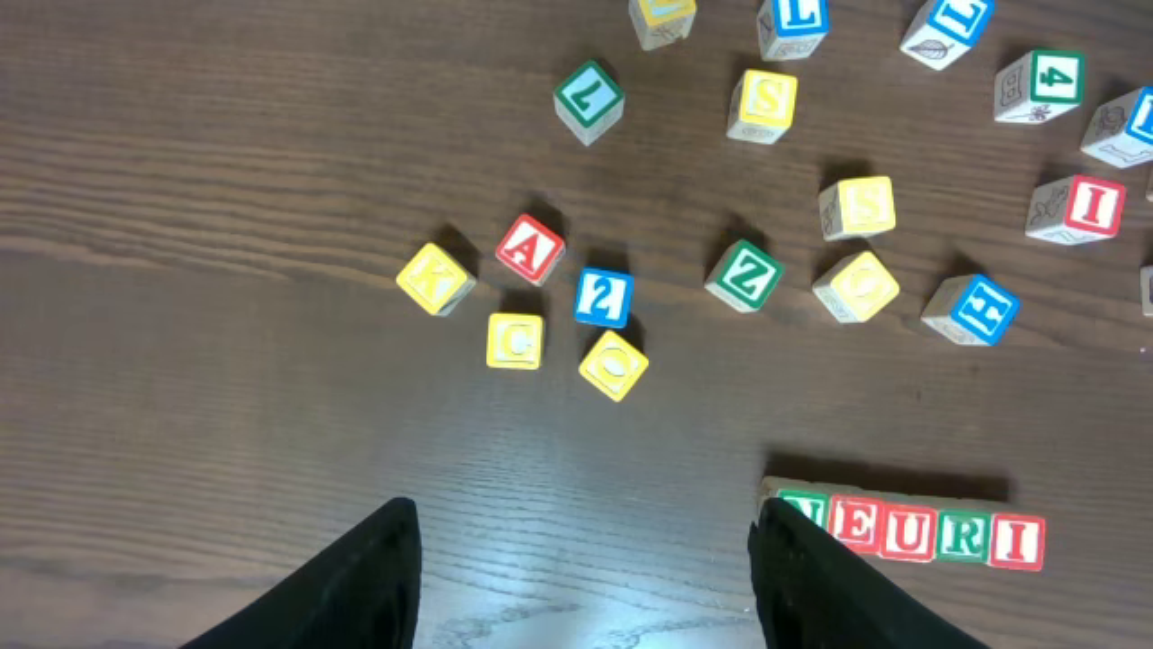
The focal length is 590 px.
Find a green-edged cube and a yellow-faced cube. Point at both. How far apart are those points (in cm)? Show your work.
Green-edged cube: pixel (746, 273), depth ≈ 32.7 cm
Yellow-faced cube: pixel (615, 363), depth ≈ 32.7 cm
Gap across the image ≈ 8.9 cm
Depth gap = 32.7 − 32.7 = 0.0 cm
Distance = √(gap across the image² + depth gap²) = √(8.9² + 0.0²) = 8.9 cm
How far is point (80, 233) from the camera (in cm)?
36.2
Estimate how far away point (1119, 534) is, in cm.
35.2
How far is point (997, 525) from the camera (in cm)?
32.4
